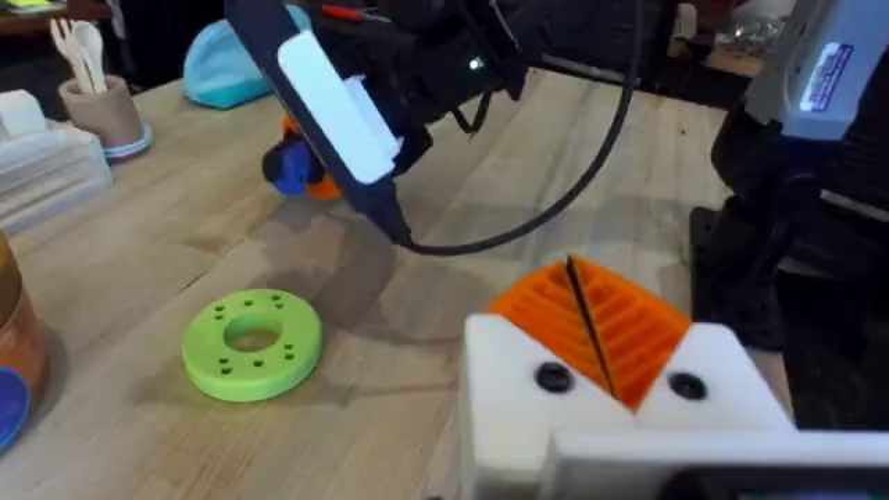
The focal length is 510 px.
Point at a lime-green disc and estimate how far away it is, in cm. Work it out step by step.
Location: (242, 372)
Endpoints: (182, 345), (320, 345)
Span in pixels = 320 - 182 = 138 px
True span: about 8.6 cm
Depth = focal length * true span / span in pixels = 510 * 8.6 / 138 = 31.8 cm
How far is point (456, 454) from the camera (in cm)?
30.6
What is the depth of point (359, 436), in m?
0.31
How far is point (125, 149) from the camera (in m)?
0.52
